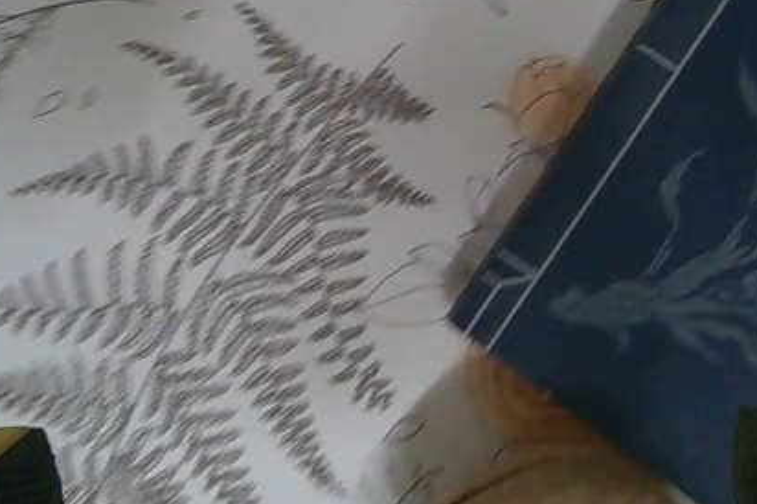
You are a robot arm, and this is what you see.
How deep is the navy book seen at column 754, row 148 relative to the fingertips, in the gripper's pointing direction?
approx. 2.2 in
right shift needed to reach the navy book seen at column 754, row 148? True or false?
true
